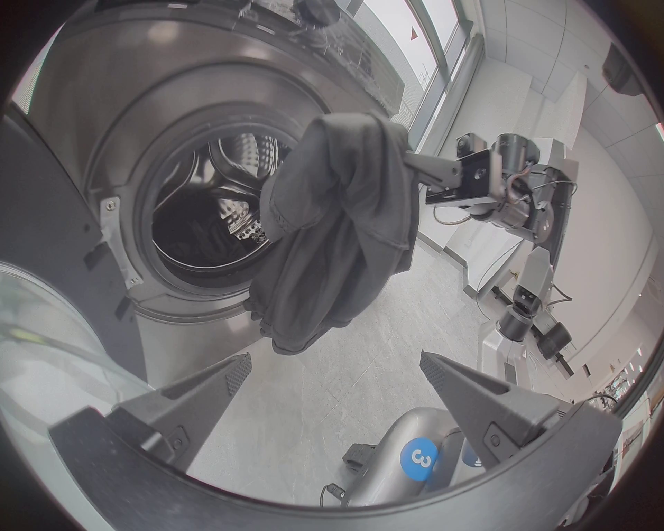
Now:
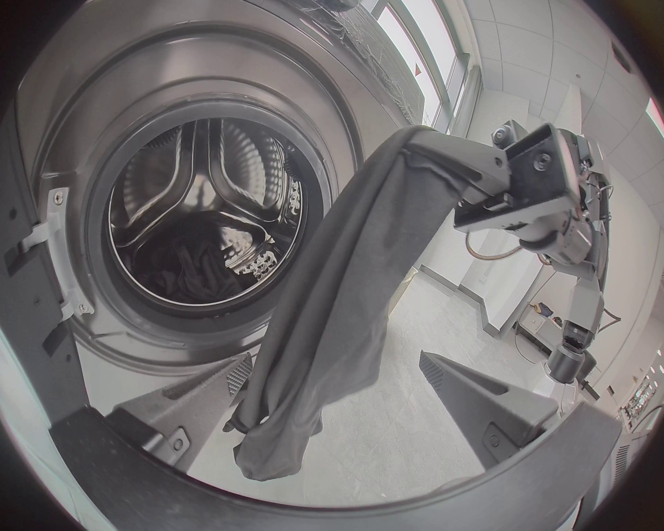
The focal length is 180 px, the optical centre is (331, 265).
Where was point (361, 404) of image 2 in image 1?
[346, 346]
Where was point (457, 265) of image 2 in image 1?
[440, 230]
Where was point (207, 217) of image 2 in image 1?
[209, 192]
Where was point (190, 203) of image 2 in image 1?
[194, 181]
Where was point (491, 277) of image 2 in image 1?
[475, 243]
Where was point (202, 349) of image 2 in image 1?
[223, 299]
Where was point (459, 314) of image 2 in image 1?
[441, 274]
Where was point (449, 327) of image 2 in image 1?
[430, 285]
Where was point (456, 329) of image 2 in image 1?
[436, 288]
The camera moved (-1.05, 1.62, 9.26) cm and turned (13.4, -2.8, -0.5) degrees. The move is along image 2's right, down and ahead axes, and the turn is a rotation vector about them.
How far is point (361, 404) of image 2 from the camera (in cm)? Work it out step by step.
In image 1: (346, 346)
Lens distortion: too large to triangulate
Estimated depth ≈ 50.5 cm
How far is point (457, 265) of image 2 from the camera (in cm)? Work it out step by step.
In image 1: (440, 230)
Lens distortion: too large to triangulate
Estimated depth ≈ 196.9 cm
